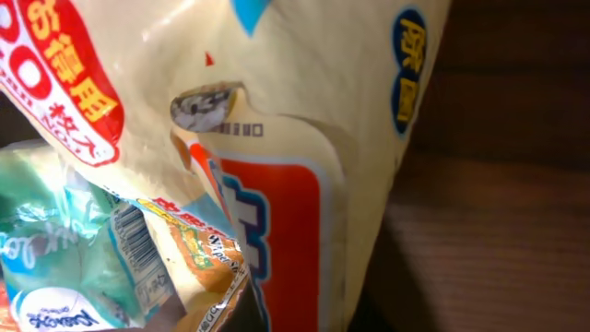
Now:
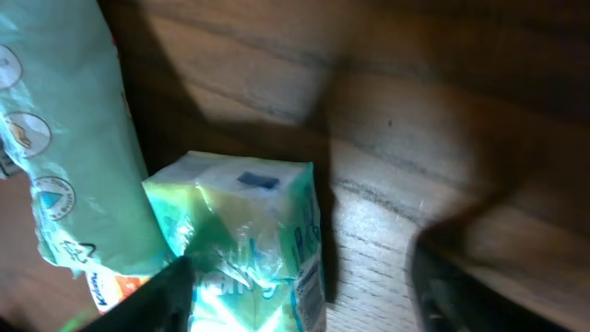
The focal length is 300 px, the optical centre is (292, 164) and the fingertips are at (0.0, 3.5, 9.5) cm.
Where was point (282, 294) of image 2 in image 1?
[102, 235]
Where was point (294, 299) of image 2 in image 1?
[113, 236]
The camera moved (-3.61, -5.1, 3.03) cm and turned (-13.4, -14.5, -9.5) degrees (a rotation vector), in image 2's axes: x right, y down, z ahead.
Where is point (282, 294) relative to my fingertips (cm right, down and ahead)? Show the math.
Same point in image 1: (102, 235)
Lens distortion: small
Without the rotation = (102, 235) rotated by (13.4, 14.5, 9.5) degrees = (195, 137)
Parallax in y = 137 − 294 = -157 px
Pixels from centre = 137 − 164 = -27 px
Depth = (focal length × move down − pixels from centre × move ahead) ÷ parallax = (300 × (-5.1) − (-27) × 3.03) ÷ (-157) = (-1530 − (-81.81)) ÷ (-157) = -1448.19 ÷ (-157) = 9.2 cm
Right of the camera = (x − centre x) × depth ÷ focal length = (282 − 292) × 9.2 ÷ 300 = -0.3 cm
Down from the camera = (y − centre y) × depth ÷ focal length = (294 − 164) × 9.2 ÷ 300 = 4.0 cm
Offset = (right, down, depth) − fingertips = (-0.3, 4.0, 9.2) − (0.0, 3.5, 9.5) = (-0.3, 0.5, -0.3) cm
Is that point where the fingertips would close? yes
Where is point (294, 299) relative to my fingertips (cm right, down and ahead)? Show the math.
Same point in image 1: (113, 236)
Lens distortion: small
Without the rotation = (113, 236) rotated by (13.4, 14.5, 9.5) degrees = (204, 140)
Parallax in y = 140 − 299 = -159 px
Pixels from centre = 140 − 164 = -24 px
Depth = (focal length × move down − pixels from centre × move ahead) ÷ parallax = (300 × (-5.1) − (-24) × 3.03) ÷ (-159) = (-1530 − (-72.72)) ÷ (-159) = -1457.28 ÷ (-159) = 9.2 cm
Right of the camera = (x − centre x) × depth ÷ focal length = (294 − 292) × 9.2 ÷ 300 = 0.1 cm
Down from the camera = (y − centre y) × depth ÷ focal length = (299 − 164) × 9.2 ÷ 300 = 4.1 cm
Offset = (right, down, depth) − fingertips = (0.1, 4.1, 9.2) − (0.0, 3.5, 9.5) = (0.1, 0.6, -0.3) cm
Is that point where the fingertips would close? yes
